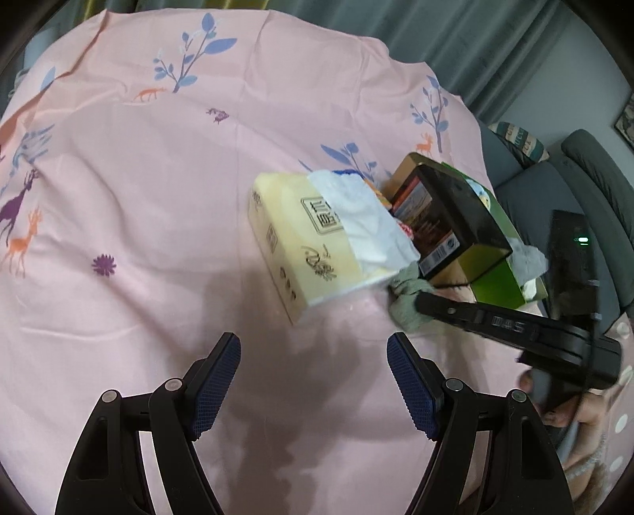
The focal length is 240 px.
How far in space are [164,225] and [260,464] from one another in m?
0.21

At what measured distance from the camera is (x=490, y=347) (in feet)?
0.84

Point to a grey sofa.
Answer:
[574, 178]

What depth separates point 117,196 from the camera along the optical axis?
6.96 inches

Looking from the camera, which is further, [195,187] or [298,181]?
[195,187]

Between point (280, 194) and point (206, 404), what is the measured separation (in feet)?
0.51

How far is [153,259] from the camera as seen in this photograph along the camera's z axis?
0.17 meters

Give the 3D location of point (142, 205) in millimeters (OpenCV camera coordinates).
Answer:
(-166, -64, 187)

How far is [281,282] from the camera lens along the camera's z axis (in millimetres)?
183

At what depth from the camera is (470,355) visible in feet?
0.77

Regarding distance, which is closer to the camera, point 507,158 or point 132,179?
point 132,179

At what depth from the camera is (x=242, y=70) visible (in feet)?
1.11

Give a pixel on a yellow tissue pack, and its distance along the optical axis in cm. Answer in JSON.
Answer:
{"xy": [293, 233], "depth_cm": 16.8}

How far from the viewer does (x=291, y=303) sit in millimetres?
174

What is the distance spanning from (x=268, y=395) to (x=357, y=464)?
0.288ft

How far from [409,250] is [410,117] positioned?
18.86 inches

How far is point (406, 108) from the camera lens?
0.46 meters

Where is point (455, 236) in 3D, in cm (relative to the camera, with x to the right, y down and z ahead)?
(13.7, -3.4, 20.8)

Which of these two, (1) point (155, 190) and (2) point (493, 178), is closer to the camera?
(1) point (155, 190)
